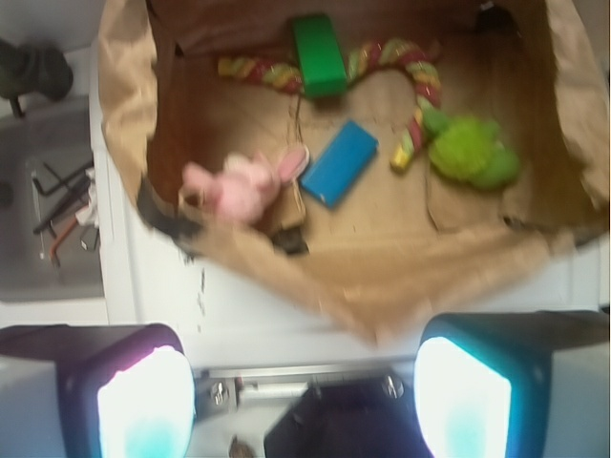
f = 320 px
Prompt: Camera distance of point 503,109 in m? Round it.
Response: 0.24 m

Prompt: Roughly how far is point 174,232 from point 510,215 in the actual scene in m? Round it.
Response: 0.24 m

Prompt: Ranking point 510,215 and point 174,232 by distance from the camera, which comes out farther?
Response: point 510,215

Prompt: Give me the depth of point 521,50. Use m. Round it.
Response: 0.22 m

Prompt: From where this photo was taken, how far away is point 602,273 in m? Round it.
Response: 0.22 m

Prompt: Checking: how far is point 343,363 from my camera right now in m? Round it.
Response: 0.24 m

